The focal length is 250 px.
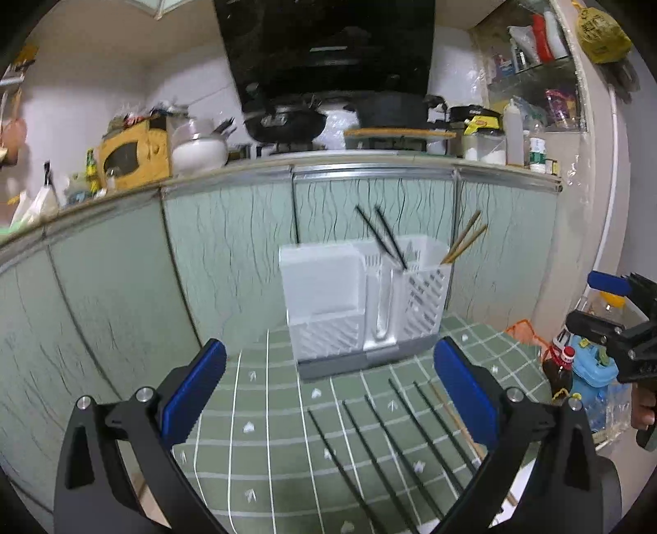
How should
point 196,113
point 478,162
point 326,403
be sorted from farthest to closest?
point 196,113, point 478,162, point 326,403

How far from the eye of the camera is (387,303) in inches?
13.45

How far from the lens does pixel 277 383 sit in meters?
0.352

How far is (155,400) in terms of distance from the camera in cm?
6.1

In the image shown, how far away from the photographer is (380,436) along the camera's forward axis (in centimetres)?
25.9

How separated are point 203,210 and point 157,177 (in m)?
0.387

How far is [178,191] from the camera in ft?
2.150

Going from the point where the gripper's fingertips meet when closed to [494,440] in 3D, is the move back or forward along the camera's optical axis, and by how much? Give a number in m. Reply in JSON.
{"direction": "back", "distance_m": 0.080}

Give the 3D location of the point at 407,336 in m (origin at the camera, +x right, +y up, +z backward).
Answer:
(0.122, -0.099, -0.368)

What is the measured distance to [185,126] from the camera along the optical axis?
1.987 feet

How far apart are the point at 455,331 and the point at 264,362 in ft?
1.182

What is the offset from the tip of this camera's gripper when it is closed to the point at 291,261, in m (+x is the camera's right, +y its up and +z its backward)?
(-0.045, 0.049, -0.182)

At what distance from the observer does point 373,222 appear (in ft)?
2.189

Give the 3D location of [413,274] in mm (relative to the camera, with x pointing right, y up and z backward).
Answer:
(113, -3, -323)

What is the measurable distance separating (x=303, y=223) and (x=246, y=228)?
0.168 metres

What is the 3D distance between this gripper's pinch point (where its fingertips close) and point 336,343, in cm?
22.1

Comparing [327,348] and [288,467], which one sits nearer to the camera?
[288,467]

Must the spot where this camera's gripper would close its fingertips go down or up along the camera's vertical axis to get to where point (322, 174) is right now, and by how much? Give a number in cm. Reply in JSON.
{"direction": "up", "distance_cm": 29.0}

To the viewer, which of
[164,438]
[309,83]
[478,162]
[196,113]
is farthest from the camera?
[196,113]

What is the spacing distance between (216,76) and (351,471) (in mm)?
1612

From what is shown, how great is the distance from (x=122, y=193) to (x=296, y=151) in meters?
0.677

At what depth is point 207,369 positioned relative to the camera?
8.7 cm

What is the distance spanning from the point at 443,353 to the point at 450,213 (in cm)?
64.2

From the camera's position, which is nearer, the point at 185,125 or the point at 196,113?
the point at 185,125

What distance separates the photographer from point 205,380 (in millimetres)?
84

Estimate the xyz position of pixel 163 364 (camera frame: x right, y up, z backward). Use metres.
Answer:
(-0.541, -0.301, -0.661)

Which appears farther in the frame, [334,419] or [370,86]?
[370,86]
